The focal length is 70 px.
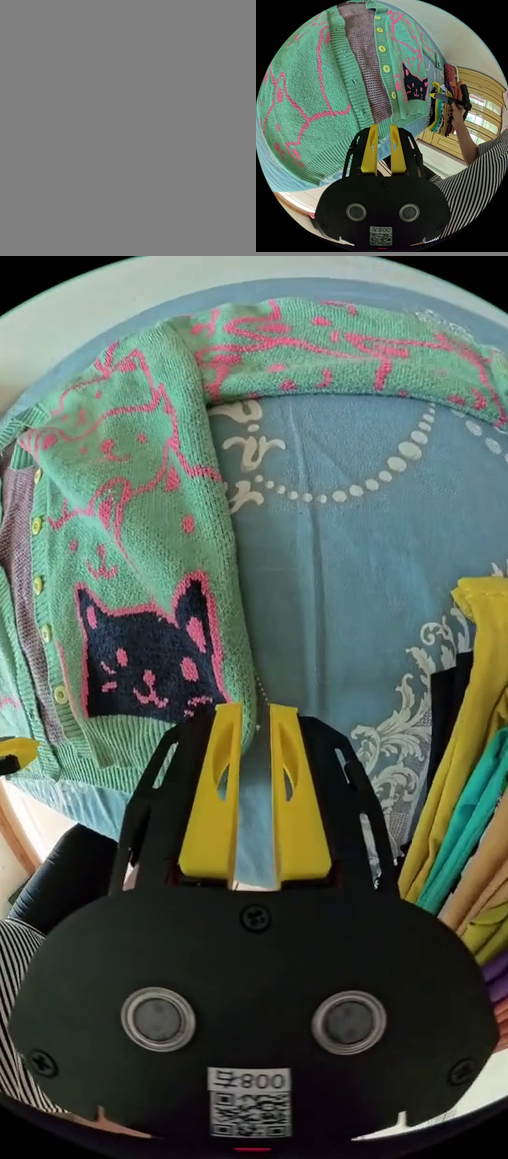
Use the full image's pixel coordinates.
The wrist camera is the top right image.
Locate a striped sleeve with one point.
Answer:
(482, 168)

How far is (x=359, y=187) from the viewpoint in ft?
0.143

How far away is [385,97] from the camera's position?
198 millimetres

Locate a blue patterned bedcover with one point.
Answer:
(279,181)

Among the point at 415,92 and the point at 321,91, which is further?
the point at 415,92

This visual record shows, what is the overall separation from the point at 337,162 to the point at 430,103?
601 millimetres

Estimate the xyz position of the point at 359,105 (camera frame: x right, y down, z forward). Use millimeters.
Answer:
(-53, -52, 156)

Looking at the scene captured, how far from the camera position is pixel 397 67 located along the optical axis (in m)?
0.171

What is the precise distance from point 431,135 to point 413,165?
1.963 meters

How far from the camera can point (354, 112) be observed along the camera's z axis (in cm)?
15.5

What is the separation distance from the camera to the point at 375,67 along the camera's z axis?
0.490 ft

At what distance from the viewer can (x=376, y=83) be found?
163 mm

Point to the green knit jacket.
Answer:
(308, 105)

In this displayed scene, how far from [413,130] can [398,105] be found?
199 millimetres

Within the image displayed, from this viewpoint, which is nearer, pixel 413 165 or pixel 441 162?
pixel 413 165

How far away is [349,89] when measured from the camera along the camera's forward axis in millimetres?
130

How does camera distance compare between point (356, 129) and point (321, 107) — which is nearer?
point (321, 107)

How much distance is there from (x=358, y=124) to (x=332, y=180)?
22.0 centimetres

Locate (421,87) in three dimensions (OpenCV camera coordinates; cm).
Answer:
(17.7, -18.8, 27.8)

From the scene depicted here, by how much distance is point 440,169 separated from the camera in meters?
1.538
